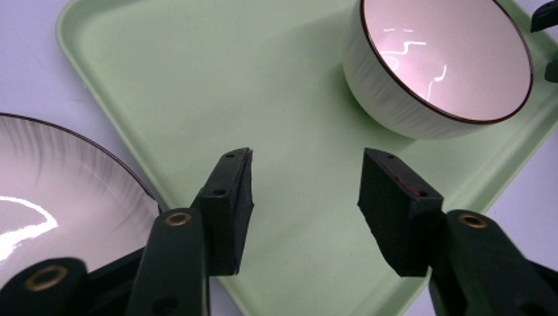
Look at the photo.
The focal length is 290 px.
The distance from the camera to the spot at 382,62 is 5.7 inches.
The spot at 73,124 sits 6.3 inches from the camera.
Between the spot at 274,281 and the spot at 486,15, the object deeper in the scene is the spot at 486,15.
The camera's distance to the spot at 194,146 comes out to 6.8 inches.
